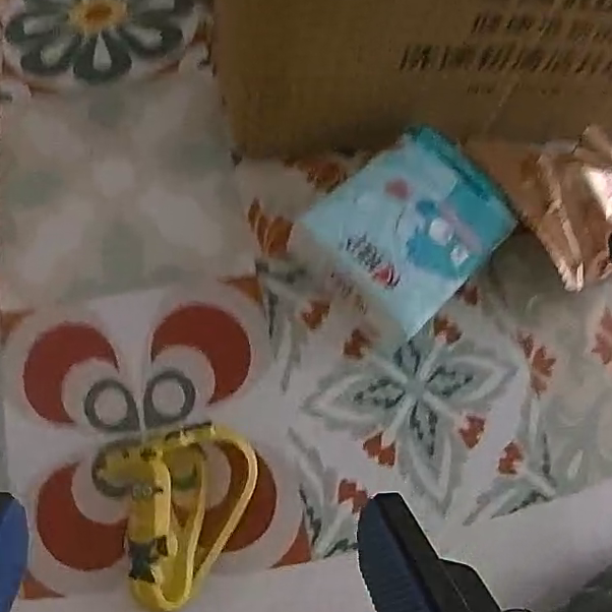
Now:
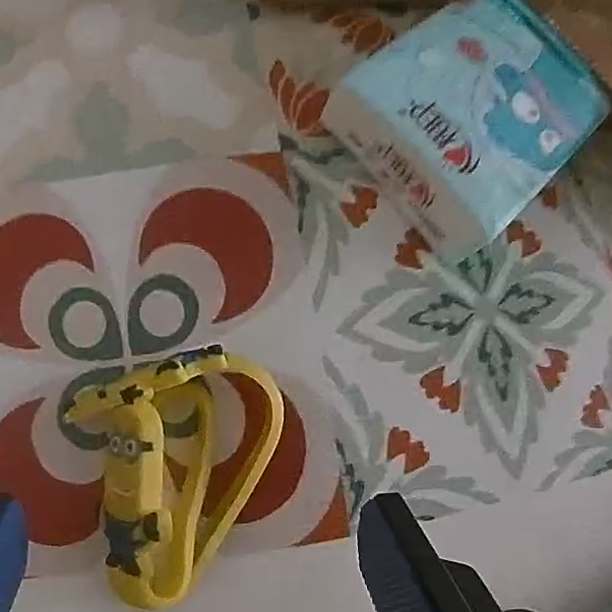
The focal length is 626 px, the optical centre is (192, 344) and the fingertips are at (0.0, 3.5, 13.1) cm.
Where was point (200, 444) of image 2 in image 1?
[197, 493]
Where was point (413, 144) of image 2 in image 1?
[349, 269]
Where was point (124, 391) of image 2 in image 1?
[142, 452]
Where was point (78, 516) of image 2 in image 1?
[107, 548]
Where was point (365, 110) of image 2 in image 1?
[316, 242]
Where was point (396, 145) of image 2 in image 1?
[338, 270]
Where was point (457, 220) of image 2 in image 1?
[386, 323]
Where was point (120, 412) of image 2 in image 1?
[139, 466]
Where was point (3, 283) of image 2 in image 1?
[48, 375]
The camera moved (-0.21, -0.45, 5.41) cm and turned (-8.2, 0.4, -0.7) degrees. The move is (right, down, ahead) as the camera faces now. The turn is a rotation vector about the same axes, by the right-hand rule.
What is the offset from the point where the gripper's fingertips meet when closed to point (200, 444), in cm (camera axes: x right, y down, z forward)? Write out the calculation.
Match in image 1: (197, 493)
Lens distortion: small
With the camera's turn undone = (197, 493) rotated by (8.2, -0.4, 0.7) degrees = (191, 401)
Parallax in y = 401 - 444 = -43 px
Pixels from centre = 401 - 344 = 57 px
Depth = (focal length * move down - pixels from centre * move ahead) / parallax = (626 * (-0.45) - 57 * 5.41) / (-43) = (-281.7 - 308.37) / (-43) = -590.07 / (-43) = 13.7 cm
Right of the camera = (x - centre x) * depth / focal length = (200 - 192) * 13.7 / 626 = 0.2 cm
Down from the camera = (y - centre y) * depth / focal length = (444 - 344) * 13.7 / 626 = 2.2 cm
From the fingertips = (right, down, depth) - fingertips = (0.2, 2.2, 13.7) - (0.0, 3.5, 13.1) = (0.2, -1.3, 0.6) cm
Would closing now pinch that exact spot? maybe
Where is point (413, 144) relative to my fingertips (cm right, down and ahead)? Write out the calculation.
Match in image 1: (349, 269)
Lens distortion: too large to triangulate
Depth ≈ 13.0 cm
Right of the camera ≈ 5.0 cm
Down from the camera ≈ -4.5 cm
From the fingertips = (right, down, depth) - fingertips = (5.0, -4.5, 13.0) - (0.0, 3.5, 13.1) = (5.0, -8.0, -0.1) cm
Would closing now pinch that exact spot? no
